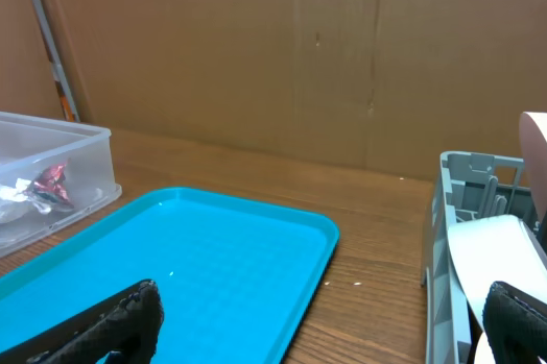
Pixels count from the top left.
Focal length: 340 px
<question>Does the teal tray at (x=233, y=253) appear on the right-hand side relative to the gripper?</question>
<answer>no</answer>
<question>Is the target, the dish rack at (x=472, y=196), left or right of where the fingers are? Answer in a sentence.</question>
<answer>From the hand's current position, the dish rack at (x=472, y=196) is to the right.</answer>
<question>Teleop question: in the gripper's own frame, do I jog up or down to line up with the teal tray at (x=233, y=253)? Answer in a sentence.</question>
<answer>In the gripper's own frame, the vertical direction toward the teal tray at (x=233, y=253) is down.</answer>
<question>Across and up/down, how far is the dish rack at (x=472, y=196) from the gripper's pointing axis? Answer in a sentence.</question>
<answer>The sideways and vertical offset from the gripper's axis to the dish rack at (x=472, y=196) is 20.7 cm right and 15.2 cm down.</answer>
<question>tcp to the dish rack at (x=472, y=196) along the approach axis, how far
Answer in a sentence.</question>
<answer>The gripper's remaining advance to be level with the dish rack at (x=472, y=196) is 34.5 cm.</answer>
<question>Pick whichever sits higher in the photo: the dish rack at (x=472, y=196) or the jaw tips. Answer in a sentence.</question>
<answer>The dish rack at (x=472, y=196) is higher in the photo.</answer>
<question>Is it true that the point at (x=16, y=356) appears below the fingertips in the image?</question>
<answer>Yes.</answer>
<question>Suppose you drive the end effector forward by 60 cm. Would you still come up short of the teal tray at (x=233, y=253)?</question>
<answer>no</answer>
